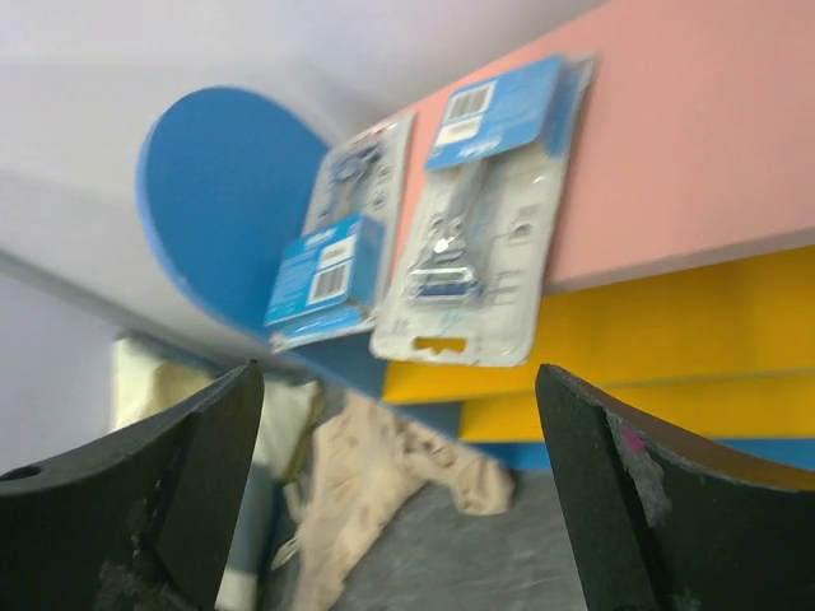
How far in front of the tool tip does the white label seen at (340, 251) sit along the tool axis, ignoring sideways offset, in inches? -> 6.3 inches
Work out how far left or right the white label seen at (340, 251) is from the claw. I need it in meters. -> left: 0.039 meters
